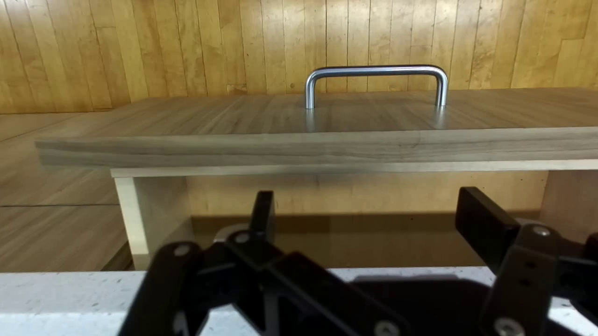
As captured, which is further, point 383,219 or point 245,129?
point 383,219

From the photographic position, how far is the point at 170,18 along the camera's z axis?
36.68 inches

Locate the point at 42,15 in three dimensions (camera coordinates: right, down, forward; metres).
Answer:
(-0.713, -0.408, 0.937)

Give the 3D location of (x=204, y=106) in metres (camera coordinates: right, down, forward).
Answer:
(-0.082, -0.049, 0.286)

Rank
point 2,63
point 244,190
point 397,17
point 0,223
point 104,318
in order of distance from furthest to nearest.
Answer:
point 2,63
point 397,17
point 0,223
point 244,190
point 104,318

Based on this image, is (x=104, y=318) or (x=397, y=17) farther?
(x=397, y=17)

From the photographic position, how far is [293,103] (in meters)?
0.291

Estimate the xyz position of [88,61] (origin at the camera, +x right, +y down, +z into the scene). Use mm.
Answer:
(-610, -294, 975)

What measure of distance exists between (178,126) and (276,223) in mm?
153

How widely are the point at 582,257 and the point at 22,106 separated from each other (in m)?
1.318

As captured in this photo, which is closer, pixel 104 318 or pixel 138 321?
pixel 138 321

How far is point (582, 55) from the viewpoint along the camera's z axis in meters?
0.937

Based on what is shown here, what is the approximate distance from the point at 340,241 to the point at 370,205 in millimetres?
48

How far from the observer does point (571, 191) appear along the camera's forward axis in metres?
0.291

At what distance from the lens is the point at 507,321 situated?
0.226 ft

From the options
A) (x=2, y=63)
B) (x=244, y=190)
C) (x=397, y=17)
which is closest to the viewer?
(x=244, y=190)

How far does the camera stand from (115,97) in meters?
1.008

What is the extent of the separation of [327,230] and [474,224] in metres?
0.207

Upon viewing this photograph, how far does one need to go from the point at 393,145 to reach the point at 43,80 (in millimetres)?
1158

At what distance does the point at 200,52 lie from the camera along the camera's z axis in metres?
0.960

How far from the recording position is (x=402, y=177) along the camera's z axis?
32.2 centimetres

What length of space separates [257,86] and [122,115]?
75.1 cm

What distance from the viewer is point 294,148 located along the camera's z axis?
0.203 meters
